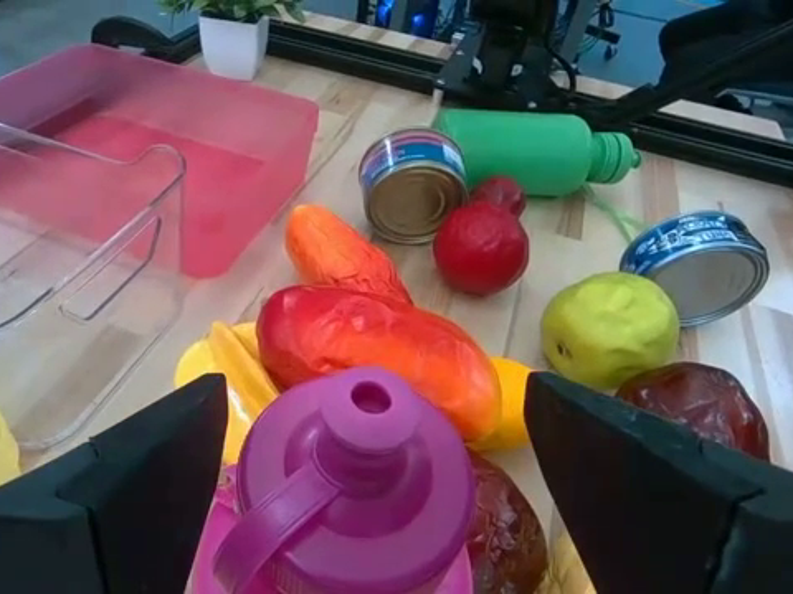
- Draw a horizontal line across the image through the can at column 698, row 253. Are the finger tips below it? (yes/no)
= Yes
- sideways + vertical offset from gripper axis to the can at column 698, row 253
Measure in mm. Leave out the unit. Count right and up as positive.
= (224, -32)
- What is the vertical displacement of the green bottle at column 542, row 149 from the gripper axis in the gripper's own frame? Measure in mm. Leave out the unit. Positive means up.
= 23
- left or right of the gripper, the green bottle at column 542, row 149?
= right
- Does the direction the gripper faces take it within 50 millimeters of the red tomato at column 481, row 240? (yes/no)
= No
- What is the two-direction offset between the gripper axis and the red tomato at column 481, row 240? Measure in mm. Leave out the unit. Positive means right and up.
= (89, -29)
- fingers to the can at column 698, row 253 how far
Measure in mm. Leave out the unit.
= 329
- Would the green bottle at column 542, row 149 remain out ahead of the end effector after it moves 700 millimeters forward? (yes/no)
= No
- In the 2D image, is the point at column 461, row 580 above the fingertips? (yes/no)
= No
